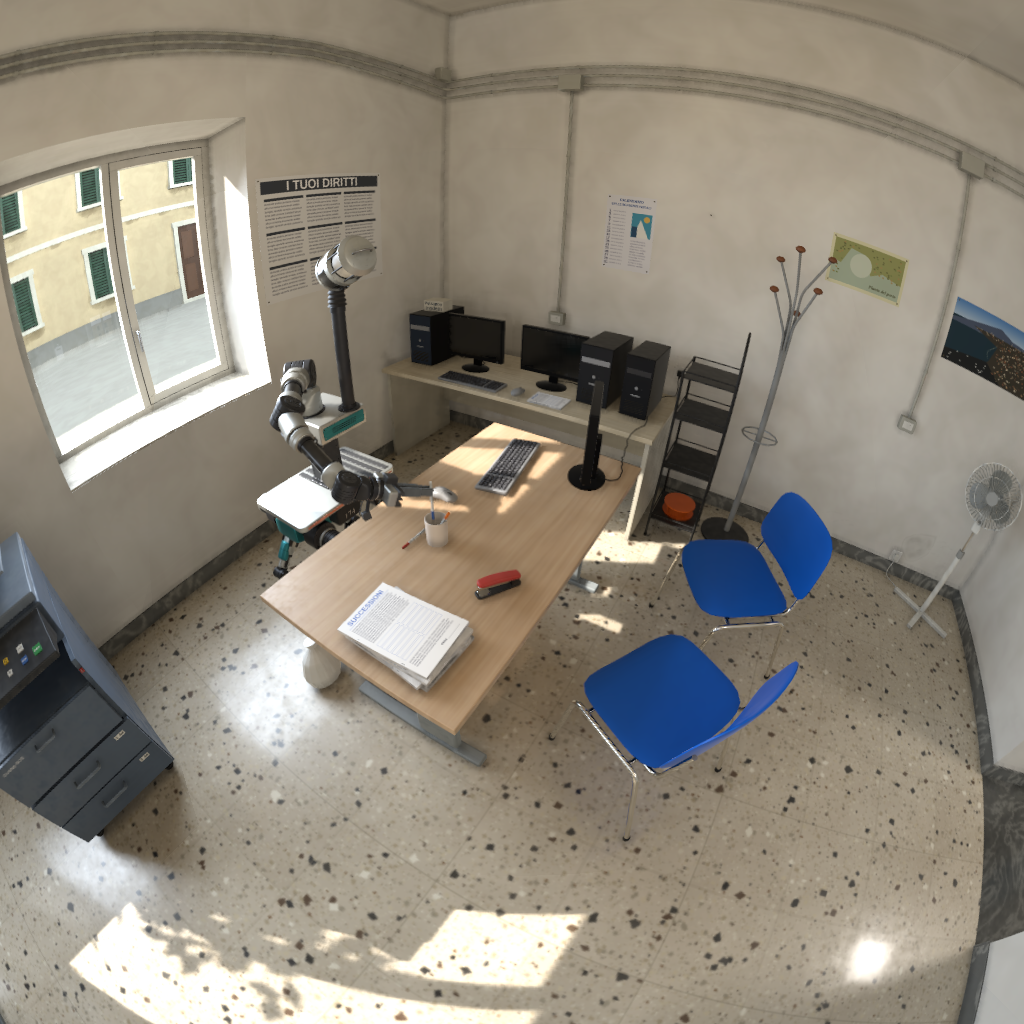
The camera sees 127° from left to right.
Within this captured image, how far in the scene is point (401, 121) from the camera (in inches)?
85.39

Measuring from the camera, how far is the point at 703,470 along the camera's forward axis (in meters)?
2.456

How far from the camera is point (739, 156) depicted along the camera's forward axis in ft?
5.911

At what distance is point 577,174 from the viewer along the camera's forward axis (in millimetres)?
2319

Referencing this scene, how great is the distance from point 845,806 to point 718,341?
8.421 feet

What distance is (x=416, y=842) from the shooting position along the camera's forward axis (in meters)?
1.334

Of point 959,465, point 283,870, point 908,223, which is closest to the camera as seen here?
point 283,870

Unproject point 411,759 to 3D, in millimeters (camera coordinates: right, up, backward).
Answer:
(-393, -968, -1606)

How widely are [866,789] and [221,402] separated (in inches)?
144.52

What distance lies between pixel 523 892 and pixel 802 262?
125.80 inches

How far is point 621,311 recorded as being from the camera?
269.9 centimetres

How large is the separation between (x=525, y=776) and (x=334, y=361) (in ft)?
8.203

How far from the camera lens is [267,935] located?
94.6 centimetres

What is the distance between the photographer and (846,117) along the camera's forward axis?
4.381 ft

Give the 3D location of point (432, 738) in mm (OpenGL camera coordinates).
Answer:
(-315, -897, -1667)

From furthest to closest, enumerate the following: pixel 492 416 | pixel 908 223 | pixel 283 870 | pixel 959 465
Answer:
1. pixel 492 416
2. pixel 959 465
3. pixel 908 223
4. pixel 283 870

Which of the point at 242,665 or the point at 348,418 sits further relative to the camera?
the point at 242,665

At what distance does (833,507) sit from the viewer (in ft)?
8.401

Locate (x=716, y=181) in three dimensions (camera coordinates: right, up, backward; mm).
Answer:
(1145, 1851, -1955)

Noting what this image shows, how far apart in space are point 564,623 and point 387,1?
3.879 meters

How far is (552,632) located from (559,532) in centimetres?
74.4

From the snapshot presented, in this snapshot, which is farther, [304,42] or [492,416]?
[492,416]

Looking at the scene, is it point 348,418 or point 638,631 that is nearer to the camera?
point 348,418
